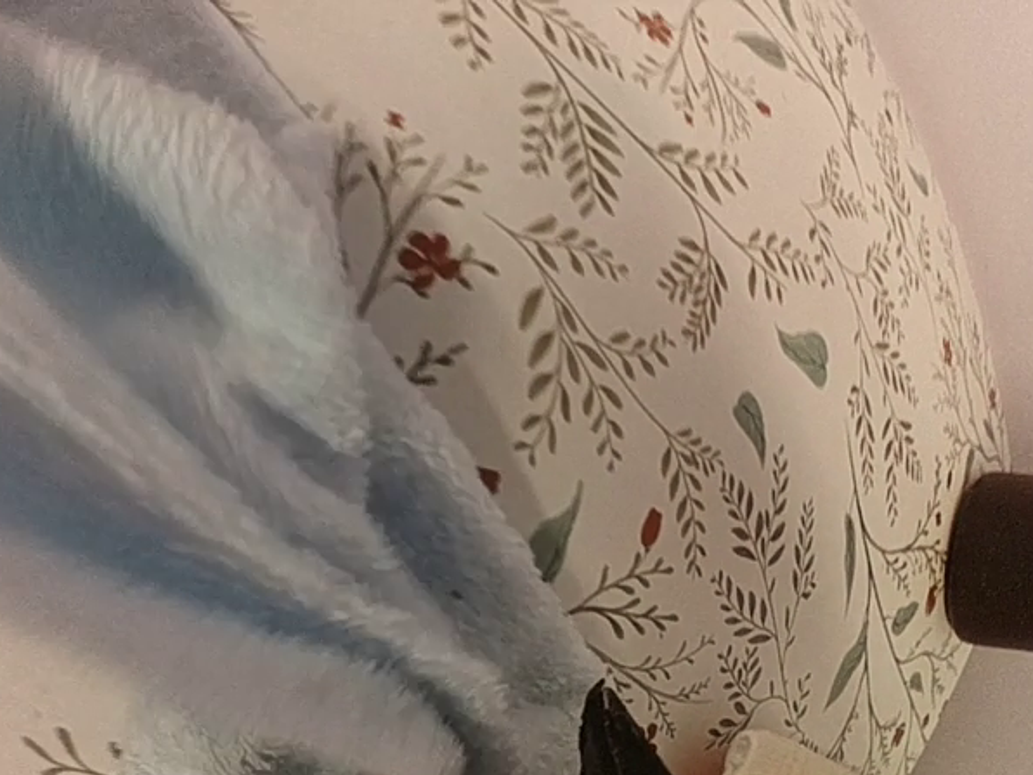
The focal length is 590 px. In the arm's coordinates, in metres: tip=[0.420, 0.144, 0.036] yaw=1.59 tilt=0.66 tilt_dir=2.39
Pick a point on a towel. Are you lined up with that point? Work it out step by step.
Towel: at (252, 521)
Going straight down, the gripper lands at: (458, 668)
Gap right in the image ≈ -0.038 m
Gap up in the image ≈ 0.035 m
Image right, in the arm's axes = (cos(yaw), sin(yaw)) = (cos(1.59), sin(1.59)) = (-0.019, 1.000)
Image up, in the arm's axes = (-sin(yaw), cos(yaw)) = (-1.000, -0.019)
Move = gap right * image right + gap up * image up = -0.038 * (-0.019, 1.000) + 0.035 * (-1.000, -0.019) = (-0.034, -0.039) m
Target = tip + move = (0.420, 0.144) + (-0.034, -0.039) = (0.386, 0.105) m
Length of the move = sqrt((-0.034)^2 + (-0.039)^2) = 0.052 m
Lined up (within 0.02 m)? 0.052 >= 0.02, so no
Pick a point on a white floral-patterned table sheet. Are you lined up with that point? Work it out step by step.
White floral-patterned table sheet: at (652, 243)
Going straight down, the gripper lands at: (458, 668)
Gap right in the image ≈ 0.060 m
Gap up in the image ≈ 0.097 m
Image right, in the arm's axes = (cos(yaw), sin(yaw)) = (cos(1.59), sin(1.59)) = (-0.019, 1.000)
Image up, in the arm's axes = (-sin(yaw), cos(yaw)) = (-1.000, -0.019)
Move = gap right * image right + gap up * image up = 0.060 * (-0.019, 1.000) + 0.097 * (-1.000, -0.019) = (-0.098, 0.058) m
Target = tip + move = (0.420, 0.144) + (-0.098, 0.058) = (0.322, 0.202) m
Length of the move = sqrt((-0.098)^2 + 0.058^2) = 0.114 m
Lined up (within 0.02 m)? 0.114 >= 0.02, so no
